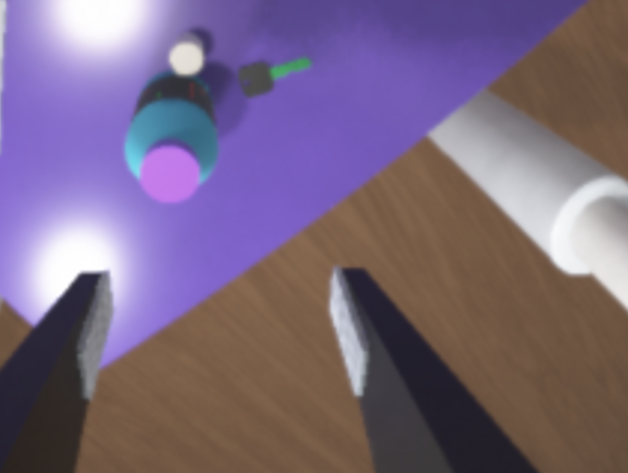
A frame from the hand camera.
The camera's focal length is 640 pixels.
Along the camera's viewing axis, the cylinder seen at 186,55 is 360 mm out.
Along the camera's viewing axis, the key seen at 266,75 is 407 mm out.
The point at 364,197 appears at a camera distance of 1261 mm.
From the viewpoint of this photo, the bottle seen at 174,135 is 314 mm away.
